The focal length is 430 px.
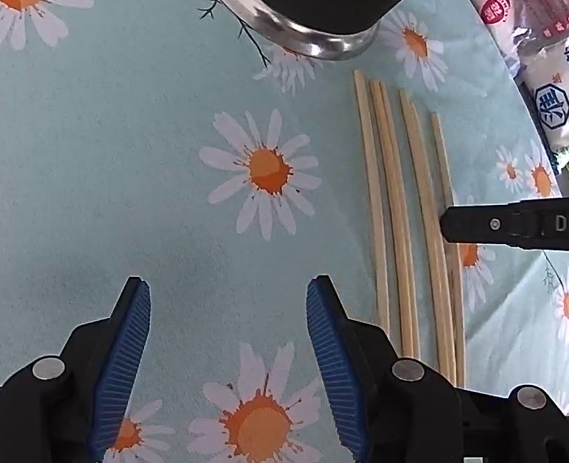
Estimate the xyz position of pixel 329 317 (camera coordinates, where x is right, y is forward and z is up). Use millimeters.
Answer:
(11, 105, -21)

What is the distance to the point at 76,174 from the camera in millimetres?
138

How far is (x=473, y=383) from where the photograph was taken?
222mm

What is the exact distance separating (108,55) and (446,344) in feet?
0.691

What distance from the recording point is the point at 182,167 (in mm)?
160

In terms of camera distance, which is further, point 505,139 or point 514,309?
point 505,139

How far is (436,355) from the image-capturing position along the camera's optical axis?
210 millimetres

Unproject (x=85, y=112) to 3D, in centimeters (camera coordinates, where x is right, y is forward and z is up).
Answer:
(-7.3, 14.3, 4.3)

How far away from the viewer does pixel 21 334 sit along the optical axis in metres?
0.119

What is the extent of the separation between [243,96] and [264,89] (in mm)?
12

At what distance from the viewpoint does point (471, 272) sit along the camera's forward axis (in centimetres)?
23.6

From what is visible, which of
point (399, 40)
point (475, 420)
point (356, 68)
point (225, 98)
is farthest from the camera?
point (399, 40)

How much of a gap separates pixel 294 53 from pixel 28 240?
0.149 metres

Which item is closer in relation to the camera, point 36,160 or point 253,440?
point 36,160

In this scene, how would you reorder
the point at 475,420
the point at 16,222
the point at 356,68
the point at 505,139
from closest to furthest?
the point at 475,420
the point at 16,222
the point at 356,68
the point at 505,139

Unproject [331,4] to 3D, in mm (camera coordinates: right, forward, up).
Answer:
(24, 180, 104)

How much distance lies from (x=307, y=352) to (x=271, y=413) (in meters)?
0.029

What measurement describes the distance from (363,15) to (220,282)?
147 mm

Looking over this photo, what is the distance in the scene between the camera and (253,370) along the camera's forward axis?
15.8 centimetres

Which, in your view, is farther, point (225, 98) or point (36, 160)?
point (225, 98)

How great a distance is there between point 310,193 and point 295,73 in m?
0.060

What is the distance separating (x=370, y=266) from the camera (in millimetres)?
197

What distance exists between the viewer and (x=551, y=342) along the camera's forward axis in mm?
279
